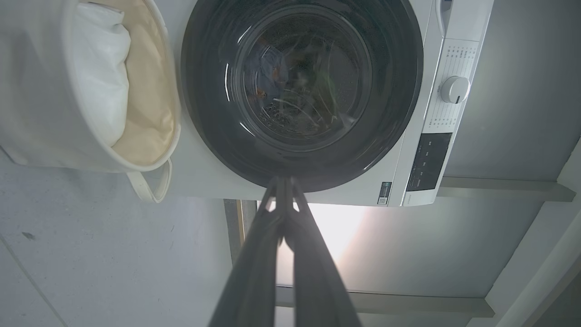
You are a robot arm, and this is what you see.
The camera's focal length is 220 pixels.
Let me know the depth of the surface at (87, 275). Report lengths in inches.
Around 20.2 in.
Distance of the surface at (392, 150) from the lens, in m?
Around 0.511 m.
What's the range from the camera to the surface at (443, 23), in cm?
Around 40.1 cm.
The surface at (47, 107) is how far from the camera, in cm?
Around 27.3 cm.
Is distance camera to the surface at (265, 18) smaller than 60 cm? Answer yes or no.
Yes.
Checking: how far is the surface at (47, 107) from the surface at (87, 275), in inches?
Around 18.0 in.
